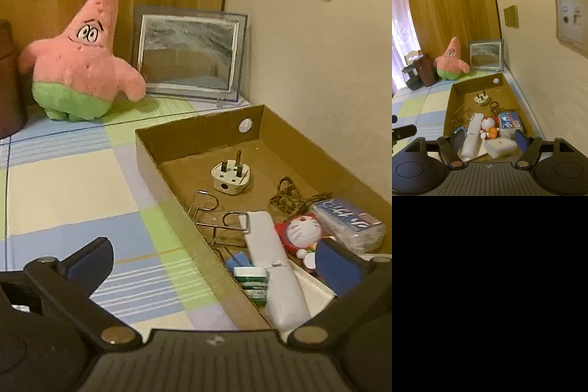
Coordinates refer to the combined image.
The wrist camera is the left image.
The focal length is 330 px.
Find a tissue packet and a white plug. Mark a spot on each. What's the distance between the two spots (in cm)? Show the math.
Tissue packet: at (350, 225), depth ≈ 32.7 cm
White plug: at (231, 179), depth ≈ 42.5 cm
Gap in the image plane ≈ 13.2 cm
Depth gap = 42.5 − 32.7 = 9.8 cm
Distance = √(gap in the image plane² + depth gap²) = √(13.2² + 9.8²) = 16.4 cm
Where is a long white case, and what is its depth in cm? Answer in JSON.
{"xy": [277, 269], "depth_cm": 31.0}
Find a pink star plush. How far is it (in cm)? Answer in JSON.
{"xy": [83, 58], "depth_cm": 48.3}
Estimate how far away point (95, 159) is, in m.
0.468
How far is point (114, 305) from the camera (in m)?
0.288
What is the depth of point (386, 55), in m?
0.361
